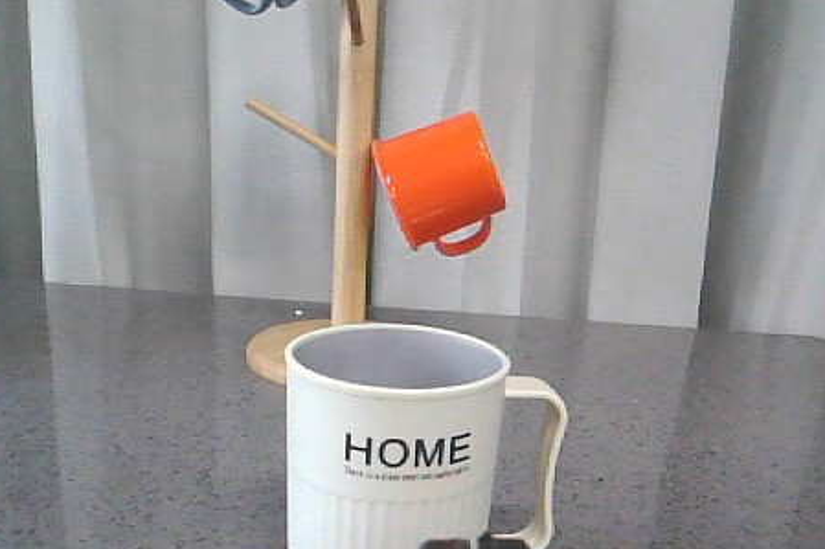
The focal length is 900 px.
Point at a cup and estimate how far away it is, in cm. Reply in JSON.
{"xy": [436, 169], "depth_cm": 55.0}
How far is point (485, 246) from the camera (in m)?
0.75
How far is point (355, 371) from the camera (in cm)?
36.8
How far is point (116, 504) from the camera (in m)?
0.41
